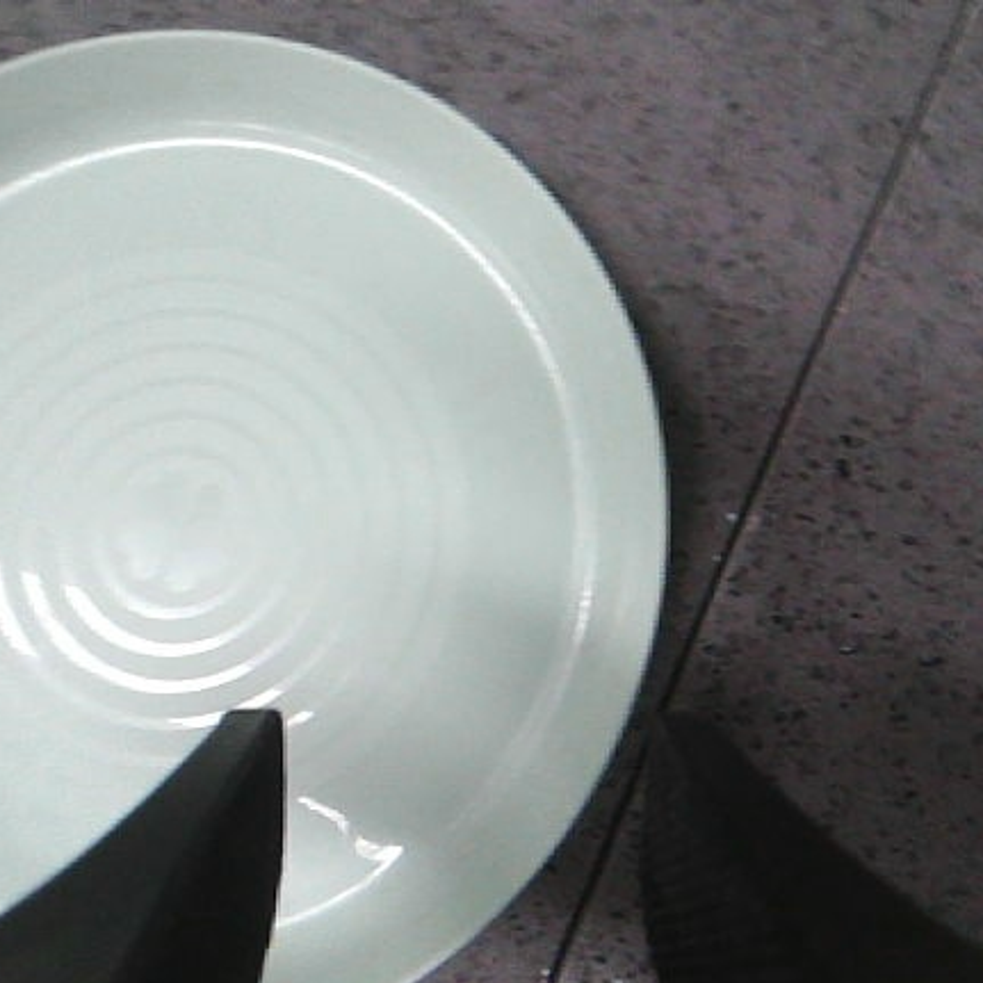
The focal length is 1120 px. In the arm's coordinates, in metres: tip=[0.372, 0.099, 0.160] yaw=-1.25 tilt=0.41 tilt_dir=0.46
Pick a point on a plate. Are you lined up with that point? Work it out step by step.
Plate: pixel (192, 382)
Where the gripper would land: (486, 689)
Offset right in the picture ≈ -0.059 m
Offset up in the picture ≈ 0.057 m
Picture right, in the arm's axes = (cos(yaw), sin(yaw)) = (cos(-1.25), sin(-1.25)) = (0.315, -0.949)
Picture up, in the arm's axes = (-sin(yaw), cos(yaw)) = (0.949, 0.315)
Move = offset right × picture right + offset up × picture up = -0.059 × (0.315, -0.949) + 0.057 × (0.949, 0.315) = (0.036, 0.074) m
New position = tip + move = (0.372, 0.099) + (0.036, 0.074) = (0.408, 0.173) m
Distance to move = √(0.036² + 0.074²) = 0.082 m
Lined up (within 0.02 m)? 0.082 ≥ 0.02, so no
